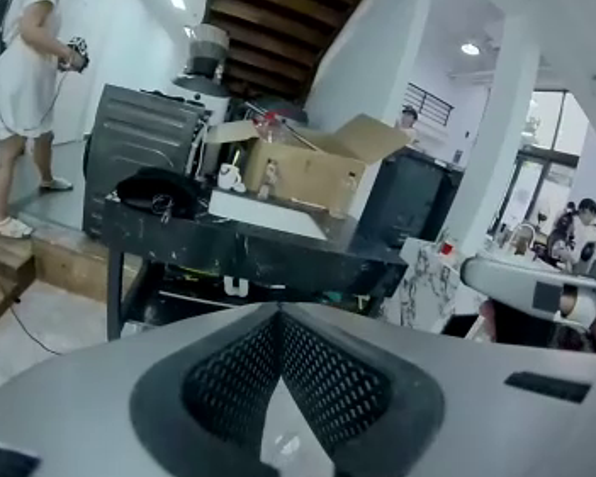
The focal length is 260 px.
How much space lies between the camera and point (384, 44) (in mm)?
1390

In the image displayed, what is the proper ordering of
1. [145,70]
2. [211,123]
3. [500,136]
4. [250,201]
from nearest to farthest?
[250,201]
[500,136]
[211,123]
[145,70]

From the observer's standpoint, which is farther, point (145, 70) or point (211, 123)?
point (145, 70)

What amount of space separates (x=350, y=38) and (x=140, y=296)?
256.3 cm

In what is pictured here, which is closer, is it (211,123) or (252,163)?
(252,163)

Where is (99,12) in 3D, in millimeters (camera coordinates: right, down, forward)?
(-2265, -2388, 1668)

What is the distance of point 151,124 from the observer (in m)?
1.033

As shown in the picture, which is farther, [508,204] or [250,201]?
[508,204]

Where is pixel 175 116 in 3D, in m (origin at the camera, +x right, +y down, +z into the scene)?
(-0.586, -0.560, 1.042)

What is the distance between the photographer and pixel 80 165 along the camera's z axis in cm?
194.5

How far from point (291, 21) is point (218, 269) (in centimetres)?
238.2

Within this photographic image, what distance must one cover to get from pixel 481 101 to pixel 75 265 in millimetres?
6420

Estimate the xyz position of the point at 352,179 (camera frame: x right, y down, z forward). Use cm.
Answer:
(26.0, -27.5, 117.9)

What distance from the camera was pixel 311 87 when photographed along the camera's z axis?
108.34 inches

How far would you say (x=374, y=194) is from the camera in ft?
5.548

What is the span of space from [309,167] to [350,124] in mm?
647

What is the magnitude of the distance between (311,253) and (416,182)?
1.244 m

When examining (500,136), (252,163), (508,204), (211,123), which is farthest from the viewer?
(508,204)

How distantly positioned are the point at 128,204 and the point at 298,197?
30.58 inches

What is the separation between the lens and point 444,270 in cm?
119.8

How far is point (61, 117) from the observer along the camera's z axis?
1.942 m

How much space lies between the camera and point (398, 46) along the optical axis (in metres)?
1.255

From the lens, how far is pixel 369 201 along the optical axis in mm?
1736
